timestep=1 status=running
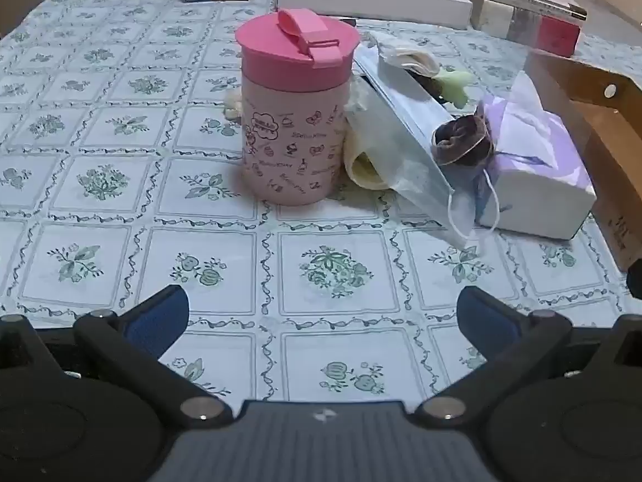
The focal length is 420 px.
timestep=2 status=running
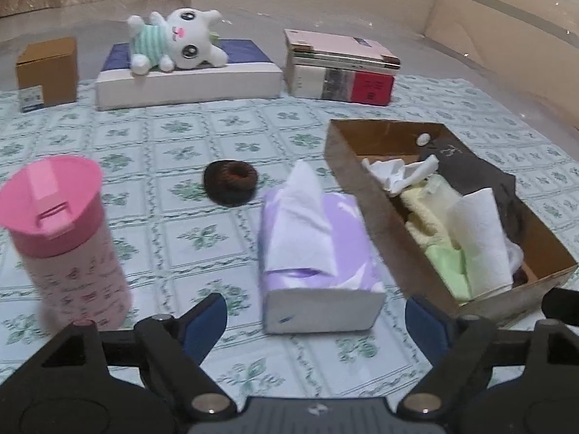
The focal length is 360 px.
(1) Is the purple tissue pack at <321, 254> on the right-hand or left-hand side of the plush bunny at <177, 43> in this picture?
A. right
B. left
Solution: A. right
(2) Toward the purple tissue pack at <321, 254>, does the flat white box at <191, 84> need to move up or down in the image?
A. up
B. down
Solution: B. down
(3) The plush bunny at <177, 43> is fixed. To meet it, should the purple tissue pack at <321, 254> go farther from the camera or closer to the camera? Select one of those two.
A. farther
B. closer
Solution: A. farther
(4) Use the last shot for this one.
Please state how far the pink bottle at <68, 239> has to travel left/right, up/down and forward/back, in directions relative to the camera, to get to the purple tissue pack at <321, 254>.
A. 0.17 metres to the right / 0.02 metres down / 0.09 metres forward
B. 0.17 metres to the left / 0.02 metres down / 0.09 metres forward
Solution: A. 0.17 metres to the right / 0.02 metres down / 0.09 metres forward
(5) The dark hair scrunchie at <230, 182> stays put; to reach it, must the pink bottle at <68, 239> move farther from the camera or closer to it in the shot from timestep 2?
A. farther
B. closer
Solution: A. farther
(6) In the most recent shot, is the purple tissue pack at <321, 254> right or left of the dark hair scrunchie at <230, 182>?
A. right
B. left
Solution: A. right
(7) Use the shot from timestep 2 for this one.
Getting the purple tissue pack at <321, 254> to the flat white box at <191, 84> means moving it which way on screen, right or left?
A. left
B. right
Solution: A. left
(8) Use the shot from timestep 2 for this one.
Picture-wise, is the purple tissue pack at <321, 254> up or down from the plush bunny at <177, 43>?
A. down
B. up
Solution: A. down
